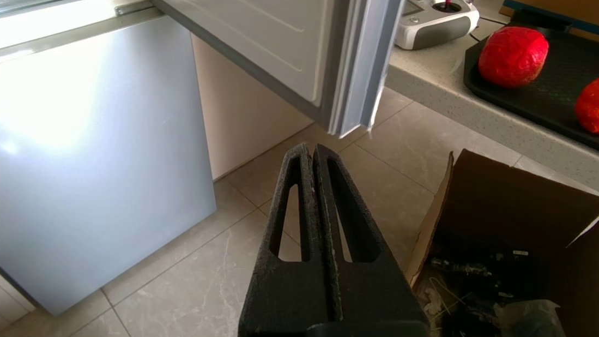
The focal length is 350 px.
1. Checking: how far is pixel (212,277) from my camera right now? [cm]
117.5
2. What's farther from the viewpoint: pixel (13,32) or pixel (159,307)?
pixel (159,307)
3. Could you estimate how far the remote controller at pixel (436,17) is from the camera? [cm]
57.4
